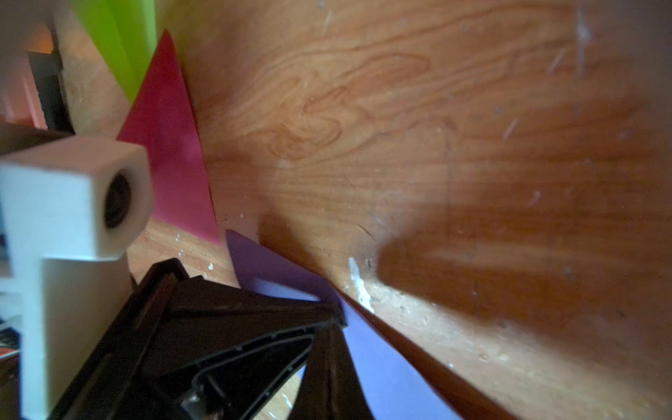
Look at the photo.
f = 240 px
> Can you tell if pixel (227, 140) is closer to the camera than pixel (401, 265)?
no
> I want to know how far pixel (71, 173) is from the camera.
That's 68mm.
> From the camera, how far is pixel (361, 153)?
I'd say 97mm.
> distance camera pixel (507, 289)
The camera is 78mm from pixel (507, 289).
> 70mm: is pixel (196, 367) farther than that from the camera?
yes
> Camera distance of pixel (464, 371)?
It's roughly 94mm from the lens.
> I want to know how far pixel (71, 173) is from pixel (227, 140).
Estimated: 87mm.
